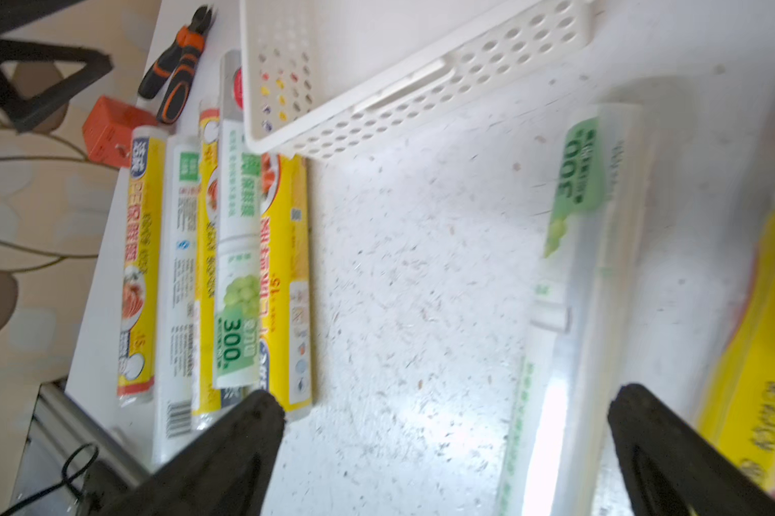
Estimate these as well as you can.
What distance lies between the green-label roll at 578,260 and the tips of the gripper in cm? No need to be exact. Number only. 12
